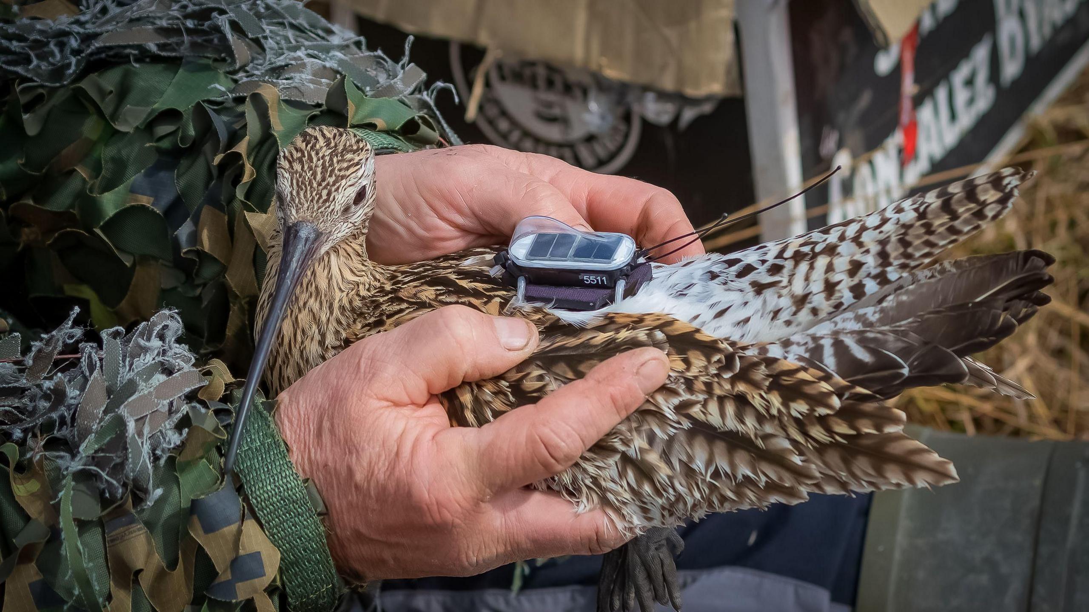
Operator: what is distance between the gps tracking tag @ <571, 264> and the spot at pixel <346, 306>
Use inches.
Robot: Best guess: 4.6in.
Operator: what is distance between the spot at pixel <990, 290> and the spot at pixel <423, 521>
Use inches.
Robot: Best guess: 9.0in.
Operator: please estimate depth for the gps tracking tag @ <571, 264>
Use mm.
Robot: It's about 465mm away.
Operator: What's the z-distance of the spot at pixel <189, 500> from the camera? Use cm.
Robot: 43.0cm, roughly.
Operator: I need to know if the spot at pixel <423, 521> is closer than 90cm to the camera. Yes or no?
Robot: Yes
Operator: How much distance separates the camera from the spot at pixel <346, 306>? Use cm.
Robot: 52.8cm.
